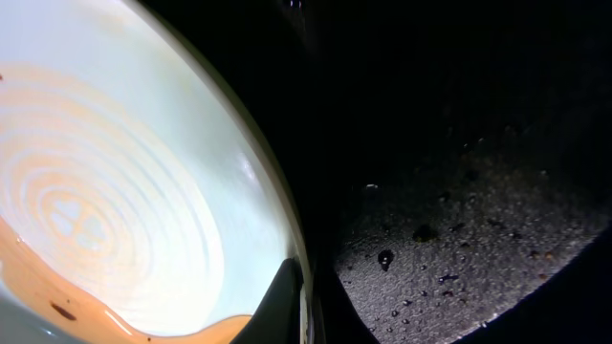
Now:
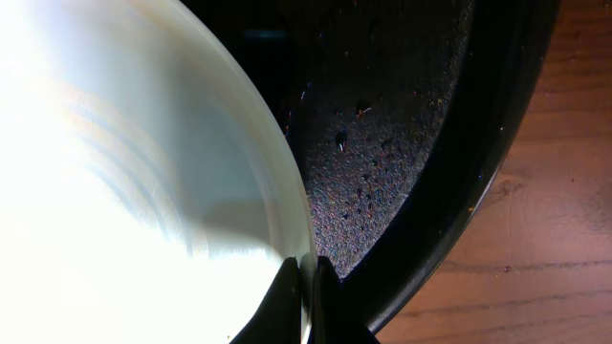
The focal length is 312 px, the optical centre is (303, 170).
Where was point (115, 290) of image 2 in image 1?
[151, 320]
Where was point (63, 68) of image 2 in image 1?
[84, 127]
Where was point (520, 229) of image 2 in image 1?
out of view
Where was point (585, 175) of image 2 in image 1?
out of view
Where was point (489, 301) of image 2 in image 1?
out of view
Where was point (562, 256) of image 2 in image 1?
out of view
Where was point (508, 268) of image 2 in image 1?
out of view
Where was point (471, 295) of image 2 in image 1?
out of view
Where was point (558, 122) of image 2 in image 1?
out of view
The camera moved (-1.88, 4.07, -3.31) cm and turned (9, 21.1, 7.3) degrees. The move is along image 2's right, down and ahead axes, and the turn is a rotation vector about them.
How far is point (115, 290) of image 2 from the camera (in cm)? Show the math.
Same point in image 1: (151, 320)
Lens distortion: small
Without the rotation = (151, 320) rotated by (-9, -21.1, -7.3) degrees = (-30, 488)
Shift in y = 488 − 290 = 198 px
Pixels from centre = 488 − 170 = 318 px
Depth = (focal length × move down − pixels from centre × move ahead) ÷ shift = (312 × 4.07 − 318 × (-3.31)) ÷ 198 = (1269.84 − (-1052.58)) ÷ 198 = 2322.42 ÷ 198 = 11.7 cm
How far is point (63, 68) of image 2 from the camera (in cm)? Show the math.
Same point in image 1: (84, 127)
Lens distortion: small
Without the rotation = (84, 127) rotated by (-9, -21.1, -7.3) degrees = (-163, 219)
Shift in x = -163 − 63 = -226 px
Pixels from centre = -163 − 303 = -466 px
Depth = (focal length × move right − pixels from centre × move ahead) ÷ shift = (312 × (-1.88) − (-466) × (-3.31)) ÷ (-226) = (-586.56 − 1542.46) ÷ (-226) = -2129.02 ÷ (-226) = 9.4 cm
